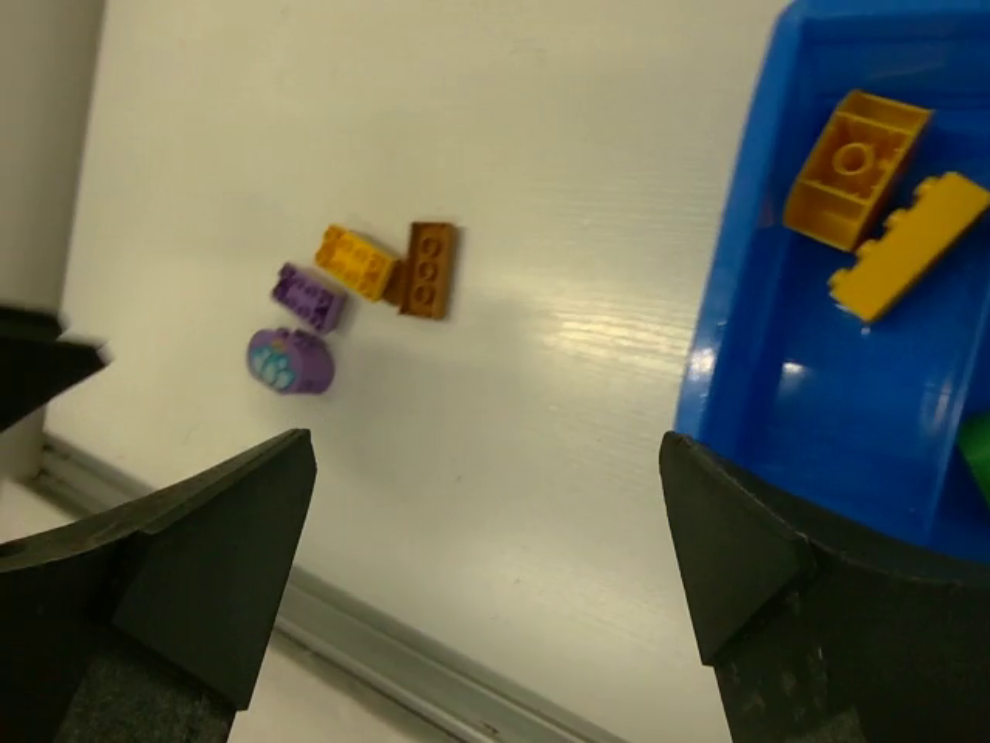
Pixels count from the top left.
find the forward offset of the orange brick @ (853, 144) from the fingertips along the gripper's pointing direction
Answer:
Estimated 14.8 centimeters.
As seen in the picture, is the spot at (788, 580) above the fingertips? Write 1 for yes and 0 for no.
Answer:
0.
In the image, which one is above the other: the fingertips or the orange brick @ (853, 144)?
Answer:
In the image, the orange brick @ (853, 144) is above the fingertips.
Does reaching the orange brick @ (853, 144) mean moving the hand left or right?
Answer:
From what I can see, right.
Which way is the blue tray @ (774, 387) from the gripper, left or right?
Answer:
I'd say right.
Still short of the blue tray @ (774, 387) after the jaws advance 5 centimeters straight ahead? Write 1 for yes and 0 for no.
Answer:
1
